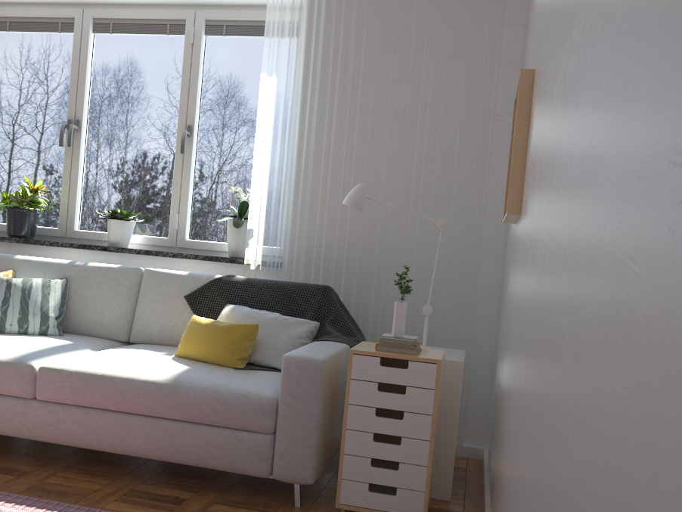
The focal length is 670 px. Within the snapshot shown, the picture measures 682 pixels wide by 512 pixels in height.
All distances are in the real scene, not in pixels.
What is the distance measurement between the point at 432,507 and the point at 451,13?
244 cm

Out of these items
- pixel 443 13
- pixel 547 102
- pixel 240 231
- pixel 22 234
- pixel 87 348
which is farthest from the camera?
pixel 22 234

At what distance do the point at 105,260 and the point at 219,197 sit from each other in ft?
2.53

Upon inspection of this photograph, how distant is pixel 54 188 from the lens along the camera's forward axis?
4340 mm

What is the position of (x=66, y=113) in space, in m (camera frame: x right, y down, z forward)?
(-1.76, -0.91, 4.33)

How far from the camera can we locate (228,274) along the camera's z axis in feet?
12.5

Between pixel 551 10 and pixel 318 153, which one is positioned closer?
pixel 551 10

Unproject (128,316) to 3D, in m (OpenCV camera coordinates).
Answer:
(-1.13, 0.32, 3.53)

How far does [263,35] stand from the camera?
4066 mm

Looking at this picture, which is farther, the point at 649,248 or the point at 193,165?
the point at 193,165

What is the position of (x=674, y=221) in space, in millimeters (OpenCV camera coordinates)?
(227, -23, 459)

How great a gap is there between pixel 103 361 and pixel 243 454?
2.54ft

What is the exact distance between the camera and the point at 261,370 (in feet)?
9.60

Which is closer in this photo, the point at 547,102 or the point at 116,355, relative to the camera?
the point at 547,102

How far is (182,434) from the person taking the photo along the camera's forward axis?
2.63 metres

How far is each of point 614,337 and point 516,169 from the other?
1.89 meters

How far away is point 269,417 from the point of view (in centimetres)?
257

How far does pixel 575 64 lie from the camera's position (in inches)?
45.2

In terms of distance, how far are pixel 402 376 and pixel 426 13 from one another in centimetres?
201

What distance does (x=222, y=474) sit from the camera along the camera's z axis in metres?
2.89

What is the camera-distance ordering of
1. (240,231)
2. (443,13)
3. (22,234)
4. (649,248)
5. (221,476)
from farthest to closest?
(22,234)
(240,231)
(443,13)
(221,476)
(649,248)

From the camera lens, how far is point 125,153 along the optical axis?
13.9 feet

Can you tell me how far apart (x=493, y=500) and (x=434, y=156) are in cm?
179
